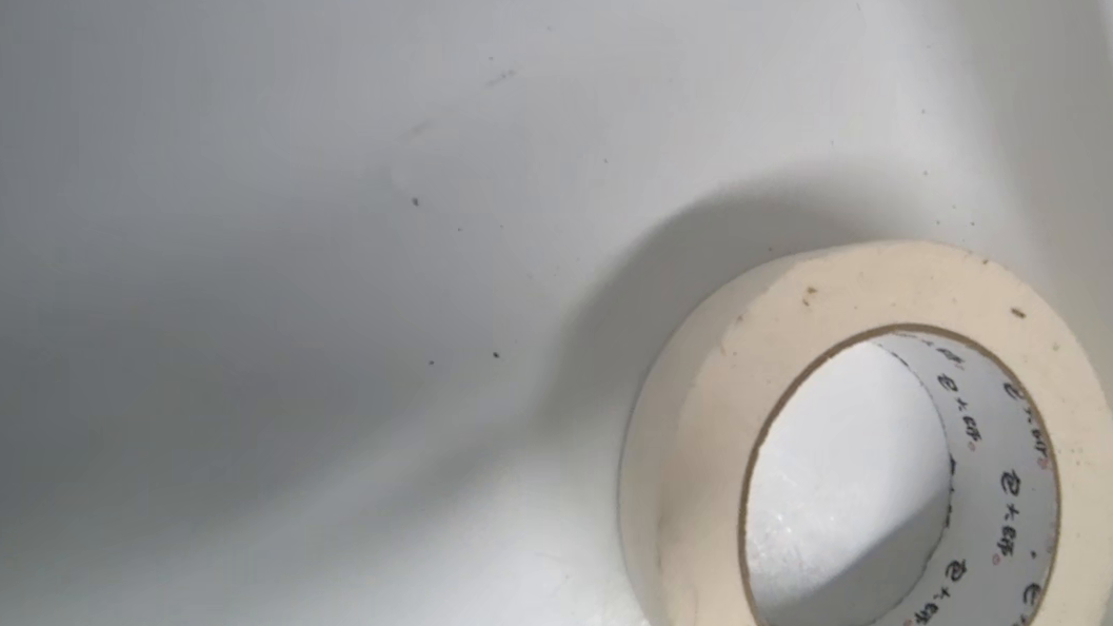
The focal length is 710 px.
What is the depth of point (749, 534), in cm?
18.0
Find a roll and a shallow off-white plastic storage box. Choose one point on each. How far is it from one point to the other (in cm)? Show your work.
Roll: pixel (994, 625), depth ≈ 16.4 cm
Shallow off-white plastic storage box: pixel (236, 106), depth ≈ 15.3 cm
Gap in the image plane ≈ 20.2 cm
Depth gap = 16.4 − 15.3 = 1.1 cm
Total distance = √(gap in the image plane² + depth gap²) = √(20.2² + 1.1²) = 20.2 cm
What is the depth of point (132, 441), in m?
0.150
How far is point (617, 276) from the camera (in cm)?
17.2
